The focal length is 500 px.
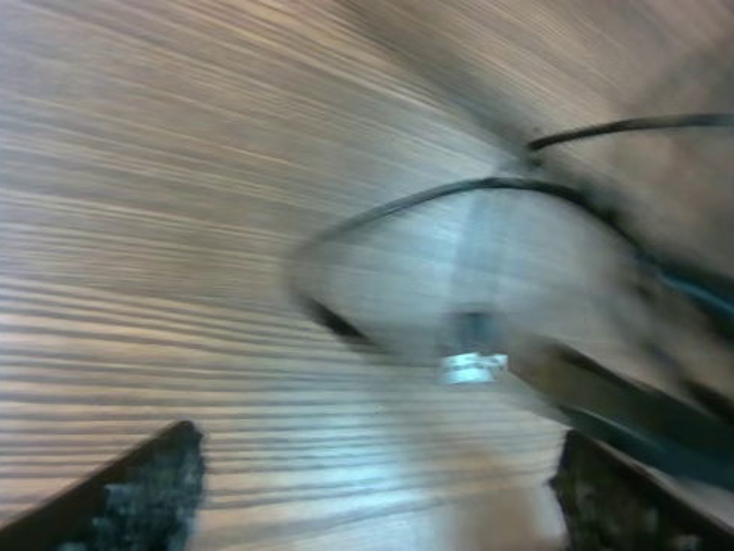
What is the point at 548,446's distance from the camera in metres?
0.42

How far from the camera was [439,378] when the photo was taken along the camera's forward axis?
331 millimetres

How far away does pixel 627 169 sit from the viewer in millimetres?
357

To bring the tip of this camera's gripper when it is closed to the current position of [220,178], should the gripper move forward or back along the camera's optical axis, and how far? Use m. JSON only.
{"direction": "forward", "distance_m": 0.131}

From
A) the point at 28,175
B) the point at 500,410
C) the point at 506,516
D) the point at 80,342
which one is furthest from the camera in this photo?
the point at 506,516

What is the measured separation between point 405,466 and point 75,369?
21.5 centimetres

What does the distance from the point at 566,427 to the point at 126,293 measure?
36.5cm

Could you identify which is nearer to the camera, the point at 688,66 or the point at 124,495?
the point at 124,495

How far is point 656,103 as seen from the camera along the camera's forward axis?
0.35m

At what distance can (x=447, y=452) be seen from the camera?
358 millimetres

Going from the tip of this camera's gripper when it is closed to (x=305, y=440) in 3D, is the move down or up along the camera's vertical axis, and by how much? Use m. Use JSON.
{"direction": "down", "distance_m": 0.063}

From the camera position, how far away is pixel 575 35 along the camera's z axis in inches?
11.68

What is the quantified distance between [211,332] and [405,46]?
172 millimetres

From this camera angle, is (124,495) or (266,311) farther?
(266,311)

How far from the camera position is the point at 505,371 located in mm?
361

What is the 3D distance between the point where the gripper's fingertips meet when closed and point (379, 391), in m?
0.22

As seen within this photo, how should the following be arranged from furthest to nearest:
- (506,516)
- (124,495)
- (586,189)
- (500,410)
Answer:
1. (506,516)
2. (500,410)
3. (586,189)
4. (124,495)

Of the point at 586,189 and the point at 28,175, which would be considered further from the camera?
the point at 586,189

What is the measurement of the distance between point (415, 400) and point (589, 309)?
0.545 feet

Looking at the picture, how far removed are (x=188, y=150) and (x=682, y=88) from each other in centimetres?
35.5

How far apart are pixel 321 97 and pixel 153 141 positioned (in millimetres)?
78

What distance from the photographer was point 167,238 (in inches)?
8.78

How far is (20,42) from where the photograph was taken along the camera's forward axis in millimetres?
180

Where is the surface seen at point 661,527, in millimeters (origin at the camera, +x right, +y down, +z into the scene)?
(39, 34, 64)

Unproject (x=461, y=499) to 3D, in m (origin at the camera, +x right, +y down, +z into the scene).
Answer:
(0.074, 0.176, 0.384)

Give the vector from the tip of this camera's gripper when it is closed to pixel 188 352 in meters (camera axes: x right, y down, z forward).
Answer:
(-0.089, 0.004, 0.149)

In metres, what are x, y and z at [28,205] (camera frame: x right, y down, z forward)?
(-0.131, -0.027, 0.196)
